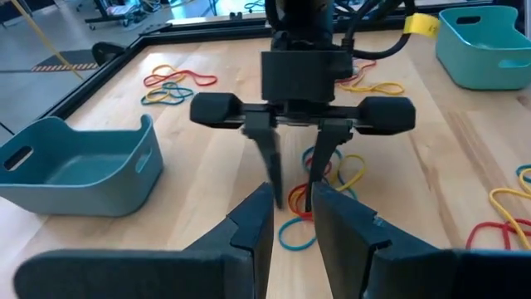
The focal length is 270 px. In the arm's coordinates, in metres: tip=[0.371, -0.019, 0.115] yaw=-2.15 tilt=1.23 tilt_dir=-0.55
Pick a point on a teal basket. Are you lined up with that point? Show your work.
Teal basket: pixel (76, 173)
Going straight down, the gripper lands: below the image
Error right in the image ≈ -0.249 m
Error up in the image ≈ 0.156 m
Image right, in the arm's axes = (cos(yaw), sin(yaw)) = (cos(-2.15), sin(-2.15)) = (-0.547, -0.837)
Image up, in the arm's axes = (-sin(yaw), cos(yaw)) = (0.837, -0.547)
Move = error right × image right + error up × image up = -0.249 × (-0.547, -0.837) + 0.156 × (0.837, -0.547) = (0.267, 0.123) m
Goal = tip + move = (0.371, -0.019) + (0.267, 0.123) = (0.638, 0.104) m
Length of the move = √(0.267² + 0.123²) = 0.294 m
Lined up (within 0.02 m)? 0.294 ≥ 0.02, so no
